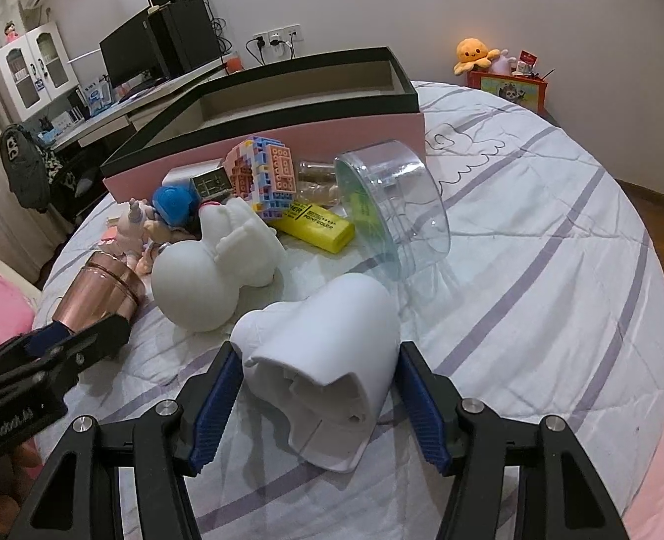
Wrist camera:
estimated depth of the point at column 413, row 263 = 5.0 inches
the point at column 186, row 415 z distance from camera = 2.7 inches
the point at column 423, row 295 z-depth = 5.3 inches
